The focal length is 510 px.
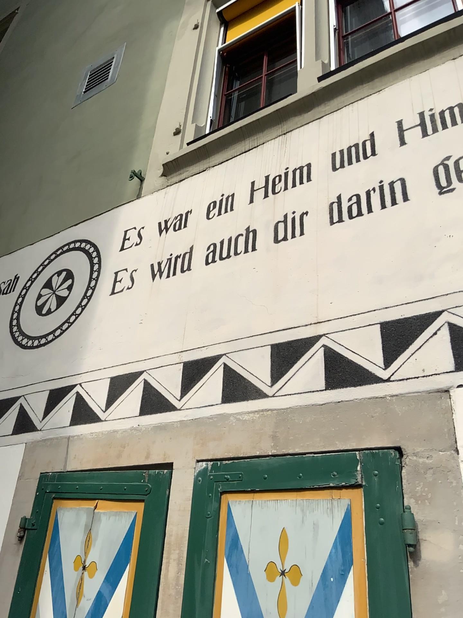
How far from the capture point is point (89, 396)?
2.29m

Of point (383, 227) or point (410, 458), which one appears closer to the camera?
point (410, 458)

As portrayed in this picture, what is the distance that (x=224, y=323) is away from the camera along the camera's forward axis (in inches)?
80.8

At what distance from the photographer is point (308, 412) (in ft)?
5.52

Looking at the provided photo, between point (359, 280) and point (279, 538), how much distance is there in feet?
2.87

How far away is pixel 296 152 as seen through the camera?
228 cm

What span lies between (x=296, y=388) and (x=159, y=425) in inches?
23.2

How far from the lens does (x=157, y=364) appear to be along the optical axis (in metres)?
2.15

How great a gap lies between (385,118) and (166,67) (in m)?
1.80

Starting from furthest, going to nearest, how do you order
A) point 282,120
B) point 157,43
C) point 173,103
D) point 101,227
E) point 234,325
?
point 157,43, point 173,103, point 101,227, point 282,120, point 234,325

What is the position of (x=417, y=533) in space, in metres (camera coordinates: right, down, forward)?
(0.49, 0.61, 1.36)

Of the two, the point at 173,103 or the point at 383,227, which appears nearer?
the point at 383,227

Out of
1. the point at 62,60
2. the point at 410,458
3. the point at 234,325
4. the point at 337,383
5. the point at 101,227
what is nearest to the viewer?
the point at 410,458

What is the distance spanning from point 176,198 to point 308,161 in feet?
2.48

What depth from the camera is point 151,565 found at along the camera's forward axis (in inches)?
68.7

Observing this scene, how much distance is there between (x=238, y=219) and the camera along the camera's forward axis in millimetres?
2285

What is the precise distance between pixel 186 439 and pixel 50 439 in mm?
757

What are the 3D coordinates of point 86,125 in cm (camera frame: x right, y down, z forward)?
(-103, -127, 370)

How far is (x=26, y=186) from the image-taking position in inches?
151

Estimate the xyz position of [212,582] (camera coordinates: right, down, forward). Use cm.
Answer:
(-6, 87, 160)

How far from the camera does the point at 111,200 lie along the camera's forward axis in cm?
301

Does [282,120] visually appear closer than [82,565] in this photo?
No

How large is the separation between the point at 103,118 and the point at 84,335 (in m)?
1.81
